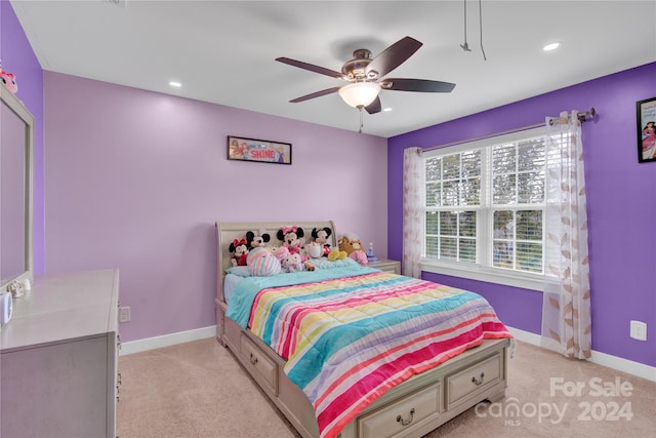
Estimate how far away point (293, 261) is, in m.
3.240
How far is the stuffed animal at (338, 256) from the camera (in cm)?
370.3
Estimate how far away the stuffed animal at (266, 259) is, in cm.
305.7
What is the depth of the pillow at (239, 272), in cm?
316.7
